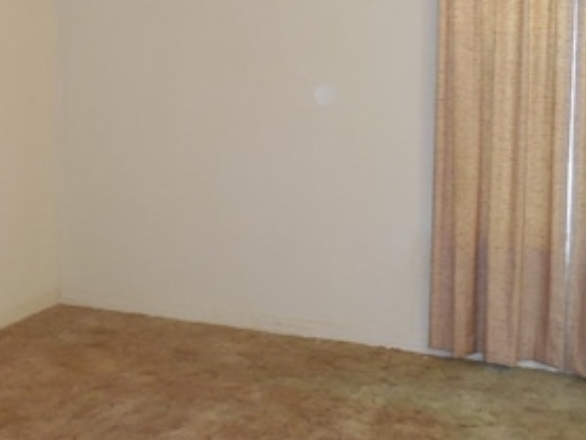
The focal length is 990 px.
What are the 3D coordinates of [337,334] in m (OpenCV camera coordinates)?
(0.20, 0.52, 4.67)

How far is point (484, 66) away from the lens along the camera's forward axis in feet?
13.5

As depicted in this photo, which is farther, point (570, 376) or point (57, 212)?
point (57, 212)

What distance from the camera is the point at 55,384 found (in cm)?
407

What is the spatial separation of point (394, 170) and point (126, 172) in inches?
53.9

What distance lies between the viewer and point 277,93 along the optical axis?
4551 millimetres

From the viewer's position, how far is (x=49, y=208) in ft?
16.5

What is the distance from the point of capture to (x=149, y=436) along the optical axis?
362 centimetres

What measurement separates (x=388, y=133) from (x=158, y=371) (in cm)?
144

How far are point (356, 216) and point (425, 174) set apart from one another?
1.24ft

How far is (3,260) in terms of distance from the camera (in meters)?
4.72

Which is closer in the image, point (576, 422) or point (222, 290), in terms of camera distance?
point (576, 422)

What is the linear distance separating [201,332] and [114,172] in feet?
3.01

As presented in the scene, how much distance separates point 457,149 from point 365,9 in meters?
0.74

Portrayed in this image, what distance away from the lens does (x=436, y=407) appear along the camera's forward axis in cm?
394

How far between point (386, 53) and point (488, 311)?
46.3 inches

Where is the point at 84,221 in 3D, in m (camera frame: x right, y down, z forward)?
(-1.08, 0.01, 5.05)

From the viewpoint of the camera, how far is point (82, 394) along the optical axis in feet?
13.0

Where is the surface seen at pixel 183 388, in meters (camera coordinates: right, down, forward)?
(-0.45, 0.68, 4.07)

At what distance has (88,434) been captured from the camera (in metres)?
3.62
